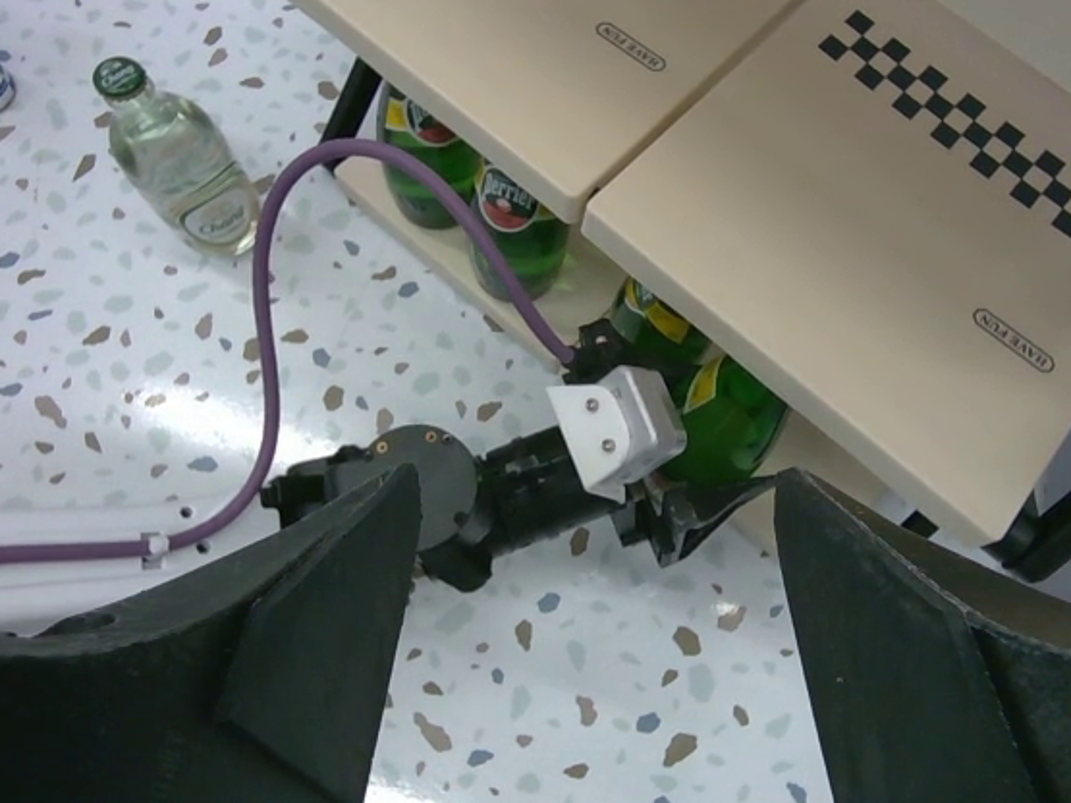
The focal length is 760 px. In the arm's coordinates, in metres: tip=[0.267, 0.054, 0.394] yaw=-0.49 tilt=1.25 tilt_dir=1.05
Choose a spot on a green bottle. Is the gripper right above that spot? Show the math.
Green bottle: at (533, 238)
Spot straight below the gripper: (555, 628)
Error right in the picture: about -0.021 m
Error up in the picture: about 0.221 m
Picture right, in the arm's axes = (cos(yaw), sin(yaw)) = (cos(-0.49), sin(-0.49)) = (0.882, -0.471)
Picture up, in the arm's axes = (-sin(yaw), cos(yaw)) = (0.471, 0.882)
Move = error right * picture right + error up * picture up = -0.021 * (0.882, -0.471) + 0.221 * (0.471, 0.882) = (0.086, 0.205) m
Goal = tip + move = (0.267, 0.054) + (0.086, 0.205) = (0.353, 0.259) m
Distance to move = sqrt(0.086^2 + 0.205^2) = 0.222 m
Lined up (within 0.02 m)? 0.222 >= 0.02, so no
